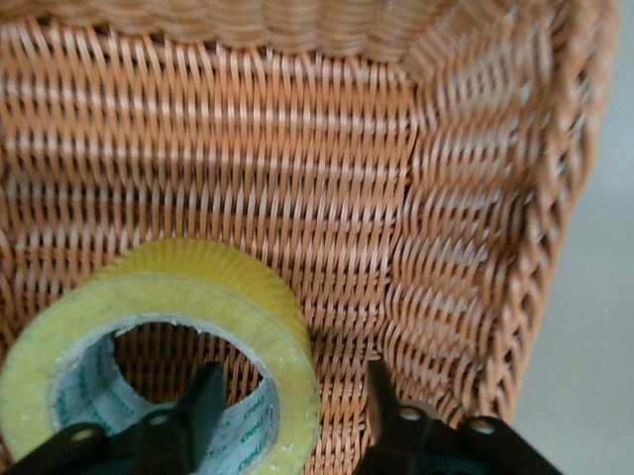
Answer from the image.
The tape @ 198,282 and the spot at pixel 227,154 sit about 6.2 cm from each other.
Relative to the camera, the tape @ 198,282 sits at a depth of 13.1 cm.
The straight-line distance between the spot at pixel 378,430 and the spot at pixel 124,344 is 13.2 cm.
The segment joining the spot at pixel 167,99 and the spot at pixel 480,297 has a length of 14.7 cm.
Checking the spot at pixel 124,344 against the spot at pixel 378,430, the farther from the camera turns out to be the spot at pixel 124,344.
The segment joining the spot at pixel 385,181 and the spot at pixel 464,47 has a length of 6.2 cm.
